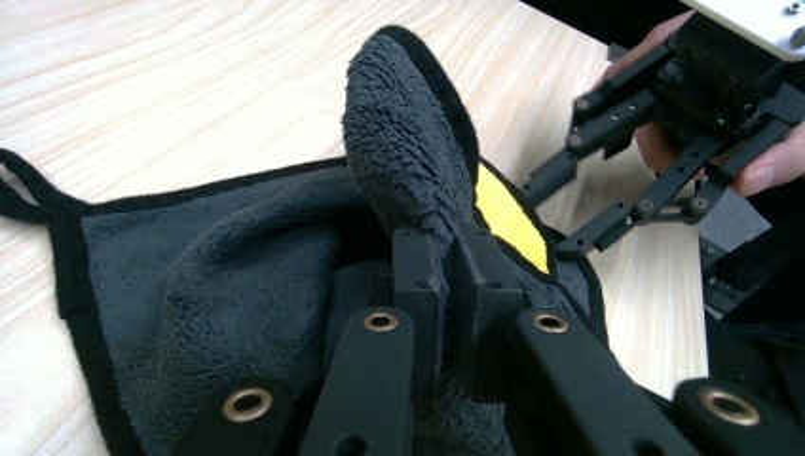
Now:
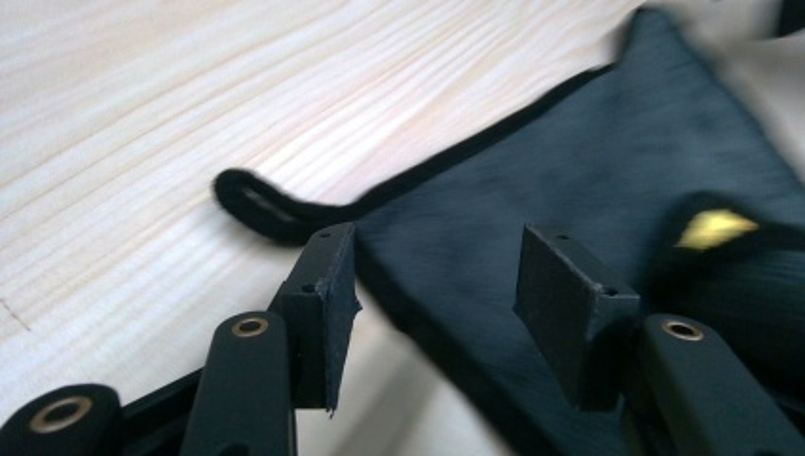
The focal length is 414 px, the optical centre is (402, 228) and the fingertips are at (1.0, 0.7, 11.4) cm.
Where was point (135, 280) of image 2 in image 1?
out of view
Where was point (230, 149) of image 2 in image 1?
[34, 144]
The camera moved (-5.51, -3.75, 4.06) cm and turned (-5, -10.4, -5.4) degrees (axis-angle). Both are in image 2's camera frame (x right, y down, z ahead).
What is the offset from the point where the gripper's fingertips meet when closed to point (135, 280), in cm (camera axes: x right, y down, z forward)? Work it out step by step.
Same point in image 1: out of view, so can't triangulate
Depth ≈ 12.9 cm
Right of the camera = (x − centre x) × depth ÷ focal length = (135 − 402) × 12.9 ÷ 414 = -8.3 cm
Down from the camera = (y − centre y) × depth ÷ focal length = (280 − 228) × 12.9 ÷ 414 = 1.6 cm
Offset = (right, down, depth) − fingertips = (-8.3, 1.6, 12.9) − (1.0, 0.7, 11.4) = (-9.3, 0.9, 1.5) cm
Is that point where the fingertips would close? no
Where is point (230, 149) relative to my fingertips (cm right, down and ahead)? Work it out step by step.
Same point in image 1: (34, 144)
Lens distortion: small
Corrected for the turn = (34, 144) rotated by (5, 10.4, 5.4) degrees = (154, 91)
Parallax in x = 154 − 230 = -76 px
Pixels from centre = 154 − 402 = -248 px
Depth = (focal length × move right − pixels from centre × move ahead) ÷ parallax = (414 × (-5.51) − (-248) × 4.06) ÷ (-76) = (-2281.14 − (-1006.88)) ÷ (-76) = -1274.26 ÷ (-76) = 16.8 cm
Right of the camera = (x − centre x) × depth ÷ focal length = (230 − 402) × 16.8 ÷ 414 = -7.0 cm
Down from the camera = (y − centre y) × depth ÷ focal length = (149 − 228) × 16.8 ÷ 414 = -3.2 cm
Offset = (right, down, depth) − fingertips = (-7.0, -3.2, 16.8) − (1.0, 0.7, 11.4) = (-8.0, -3.9, 5.4) cm
Is that point where the fingertips would close? no
